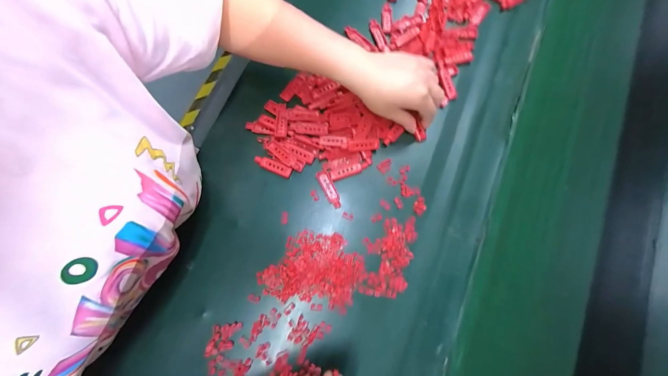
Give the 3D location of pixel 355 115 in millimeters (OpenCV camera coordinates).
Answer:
(31, -103, 406)

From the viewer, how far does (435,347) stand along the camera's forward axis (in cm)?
34.7

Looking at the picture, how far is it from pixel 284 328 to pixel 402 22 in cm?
47.5

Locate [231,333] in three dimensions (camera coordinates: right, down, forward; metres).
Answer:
(-0.125, 0.177, 0.348)

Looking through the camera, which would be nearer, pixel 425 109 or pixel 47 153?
pixel 47 153

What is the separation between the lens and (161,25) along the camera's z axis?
0.24 metres

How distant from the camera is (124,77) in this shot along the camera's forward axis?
8.93 inches

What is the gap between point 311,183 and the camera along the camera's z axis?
395 millimetres

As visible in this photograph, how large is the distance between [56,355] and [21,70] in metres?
0.19

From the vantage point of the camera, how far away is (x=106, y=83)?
0.704 ft

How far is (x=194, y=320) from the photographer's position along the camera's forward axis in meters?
0.35

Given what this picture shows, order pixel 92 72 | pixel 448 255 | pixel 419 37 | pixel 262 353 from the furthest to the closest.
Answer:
pixel 419 37, pixel 448 255, pixel 262 353, pixel 92 72

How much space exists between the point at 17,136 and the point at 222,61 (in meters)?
1.28

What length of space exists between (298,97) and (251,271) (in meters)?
0.25

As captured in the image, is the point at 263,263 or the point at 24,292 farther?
the point at 263,263

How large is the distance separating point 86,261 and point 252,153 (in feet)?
0.78

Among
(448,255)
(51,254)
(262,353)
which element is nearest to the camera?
(51,254)

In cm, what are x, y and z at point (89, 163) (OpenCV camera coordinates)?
(-16.8, -1.7, 19.6)

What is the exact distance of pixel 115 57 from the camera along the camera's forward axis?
0.22 meters

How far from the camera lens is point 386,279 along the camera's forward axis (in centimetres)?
36.4

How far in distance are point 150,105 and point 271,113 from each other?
0.18 metres

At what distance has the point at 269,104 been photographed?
41.7 cm

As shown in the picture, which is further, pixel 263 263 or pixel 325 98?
pixel 325 98
